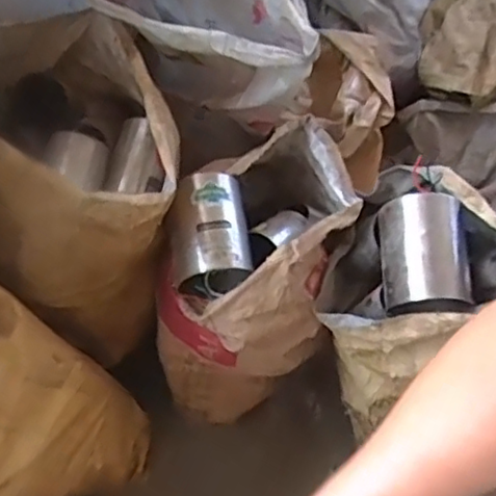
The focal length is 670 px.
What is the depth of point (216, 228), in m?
0.985
